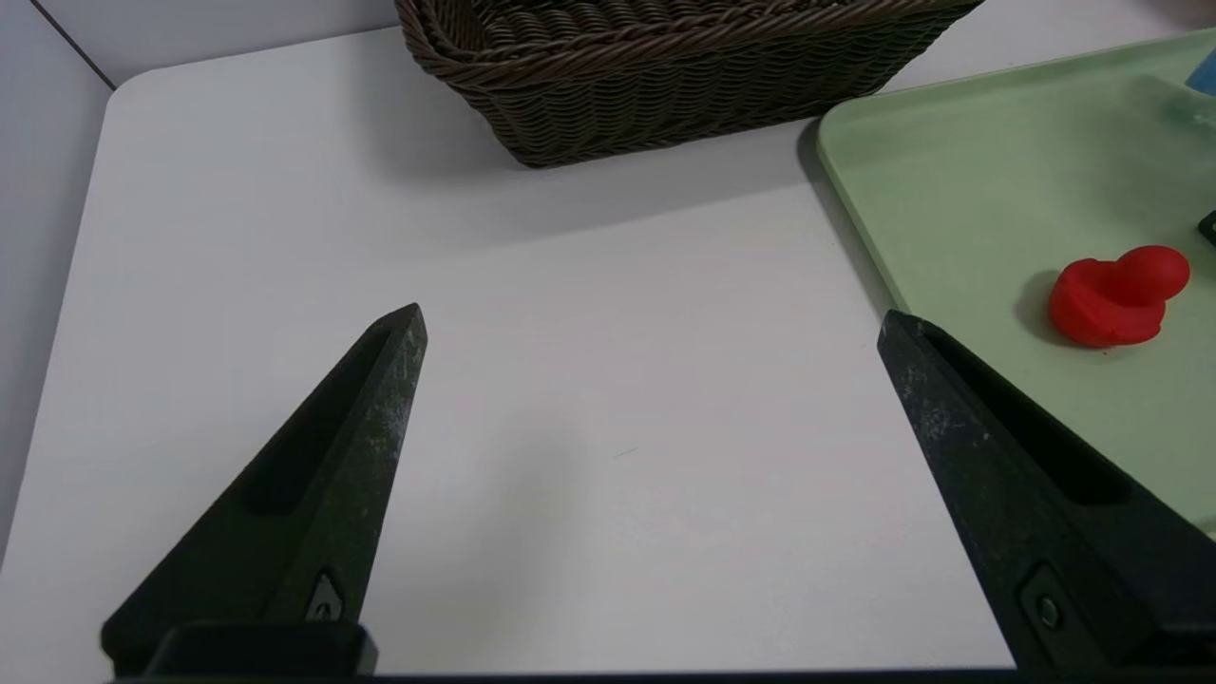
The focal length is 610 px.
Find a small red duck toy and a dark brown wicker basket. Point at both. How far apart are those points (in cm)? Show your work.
Small red duck toy: at (1115, 294), depth ≈ 27.5 cm
Dark brown wicker basket: at (664, 75), depth ≈ 29.3 cm
Offset in the image plane ≈ 23.0 cm
Depth offset = 29.3 − 27.5 = 1.8 cm
Distance = √(offset in the image plane² + depth offset²) = √(23.0² + 1.8²) = 23.1 cm
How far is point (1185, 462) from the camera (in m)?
0.262
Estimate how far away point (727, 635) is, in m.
0.240
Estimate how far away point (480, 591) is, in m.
0.252
